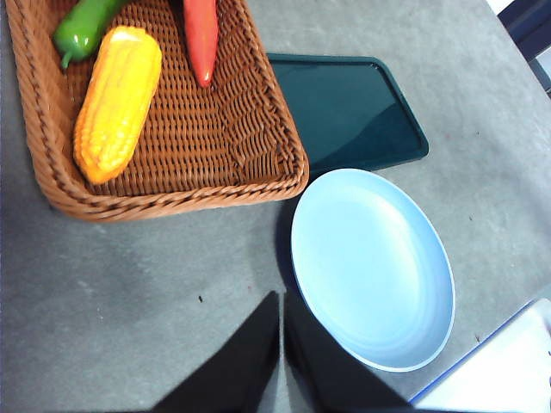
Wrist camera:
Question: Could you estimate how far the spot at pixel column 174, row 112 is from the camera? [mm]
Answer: 352mm

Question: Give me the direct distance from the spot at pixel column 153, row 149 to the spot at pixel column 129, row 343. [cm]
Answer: 15.4cm

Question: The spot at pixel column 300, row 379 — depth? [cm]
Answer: 8.8cm

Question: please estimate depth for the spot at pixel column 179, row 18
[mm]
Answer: 404mm

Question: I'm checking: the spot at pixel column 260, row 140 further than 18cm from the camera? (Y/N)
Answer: Y

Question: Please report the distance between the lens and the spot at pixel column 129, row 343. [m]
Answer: 0.269m

